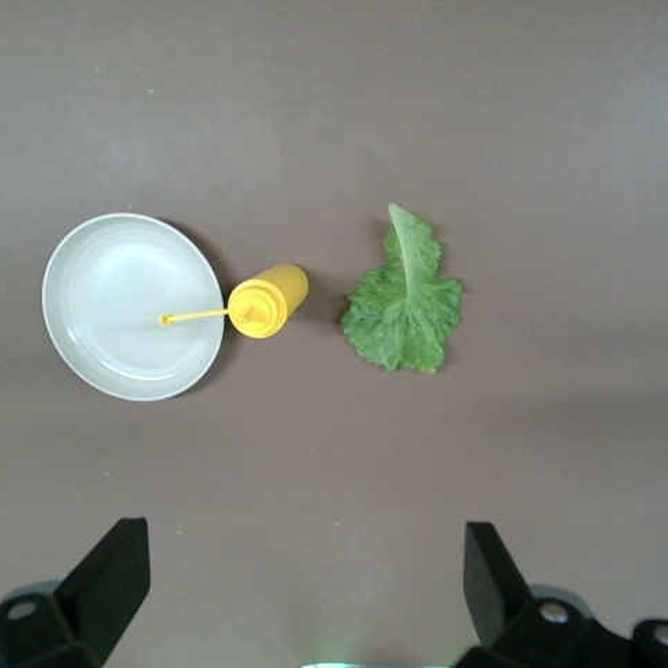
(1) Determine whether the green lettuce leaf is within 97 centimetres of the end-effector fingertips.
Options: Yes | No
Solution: Yes
